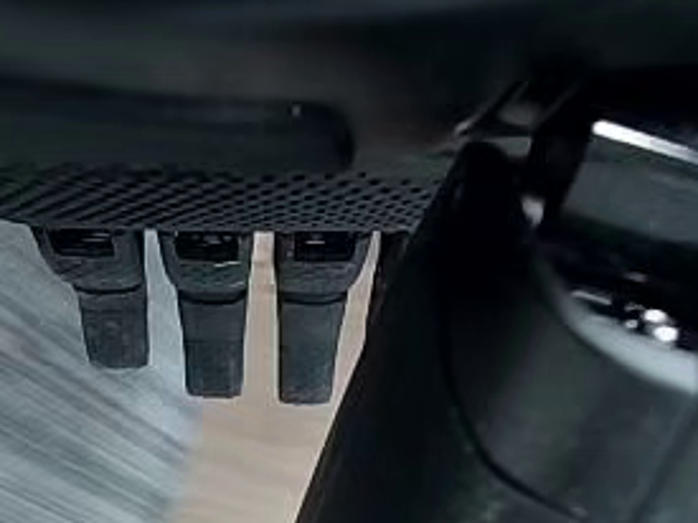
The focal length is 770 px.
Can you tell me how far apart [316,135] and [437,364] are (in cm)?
2.3

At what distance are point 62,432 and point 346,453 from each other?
75.5 cm

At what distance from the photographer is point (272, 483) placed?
71.5 cm

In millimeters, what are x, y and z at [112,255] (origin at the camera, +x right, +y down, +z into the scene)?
(-41, -1, 132)

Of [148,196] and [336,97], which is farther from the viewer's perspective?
[148,196]

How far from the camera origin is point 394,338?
77 mm

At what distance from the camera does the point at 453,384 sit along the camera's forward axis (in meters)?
0.069

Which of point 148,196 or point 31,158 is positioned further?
point 148,196

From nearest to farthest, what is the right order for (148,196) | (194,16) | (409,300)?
(194,16)
(409,300)
(148,196)

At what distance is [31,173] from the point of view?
87mm

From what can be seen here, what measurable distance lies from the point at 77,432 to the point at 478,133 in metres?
0.789

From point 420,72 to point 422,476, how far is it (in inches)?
1.41

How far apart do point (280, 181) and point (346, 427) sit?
3.0 centimetres

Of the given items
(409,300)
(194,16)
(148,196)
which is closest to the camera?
(194,16)

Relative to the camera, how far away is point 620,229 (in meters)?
0.066

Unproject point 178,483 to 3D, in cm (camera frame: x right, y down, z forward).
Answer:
(-18.2, 23.6, 78.8)

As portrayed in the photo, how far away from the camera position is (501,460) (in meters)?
0.067

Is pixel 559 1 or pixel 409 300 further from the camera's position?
pixel 409 300

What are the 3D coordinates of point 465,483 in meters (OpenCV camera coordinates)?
(0.010, 0.020, 0.069)

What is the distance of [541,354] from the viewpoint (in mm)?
63

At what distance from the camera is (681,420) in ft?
0.201

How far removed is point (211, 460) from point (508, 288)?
0.752m

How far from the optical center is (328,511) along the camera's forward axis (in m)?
0.084
